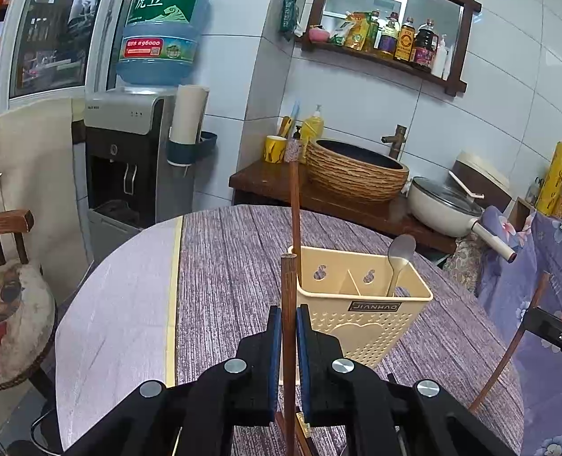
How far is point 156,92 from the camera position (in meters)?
0.66

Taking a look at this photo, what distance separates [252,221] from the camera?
2.008 feet

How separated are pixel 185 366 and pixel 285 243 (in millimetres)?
332

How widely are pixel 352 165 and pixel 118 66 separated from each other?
0.79 m

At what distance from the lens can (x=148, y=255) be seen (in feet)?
1.42

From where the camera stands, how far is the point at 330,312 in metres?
0.22

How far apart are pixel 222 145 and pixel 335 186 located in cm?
40.5

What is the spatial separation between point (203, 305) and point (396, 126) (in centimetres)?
108.5

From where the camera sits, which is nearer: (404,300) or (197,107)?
(404,300)

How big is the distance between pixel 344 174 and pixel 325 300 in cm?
66.0

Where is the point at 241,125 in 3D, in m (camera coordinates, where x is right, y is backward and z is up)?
(-0.131, -0.857, 0.339)

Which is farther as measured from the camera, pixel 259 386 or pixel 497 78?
pixel 497 78

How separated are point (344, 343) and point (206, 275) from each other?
0.842ft

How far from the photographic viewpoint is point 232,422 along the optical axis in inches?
2.48

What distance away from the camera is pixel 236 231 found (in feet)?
1.85

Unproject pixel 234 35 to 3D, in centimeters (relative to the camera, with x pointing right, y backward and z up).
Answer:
(-15.5, -72.7, 62.9)

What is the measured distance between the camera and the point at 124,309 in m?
0.32

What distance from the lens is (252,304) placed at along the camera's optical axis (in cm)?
39.0

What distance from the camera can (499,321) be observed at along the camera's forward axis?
666mm

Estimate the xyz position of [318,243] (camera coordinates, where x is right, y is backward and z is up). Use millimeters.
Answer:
(81, -585, -33)

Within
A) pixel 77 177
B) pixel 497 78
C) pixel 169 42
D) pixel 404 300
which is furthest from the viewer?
pixel 497 78

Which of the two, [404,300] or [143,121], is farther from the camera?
[143,121]

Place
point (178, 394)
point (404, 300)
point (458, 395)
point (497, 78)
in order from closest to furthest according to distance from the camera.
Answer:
point (178, 394) → point (404, 300) → point (458, 395) → point (497, 78)
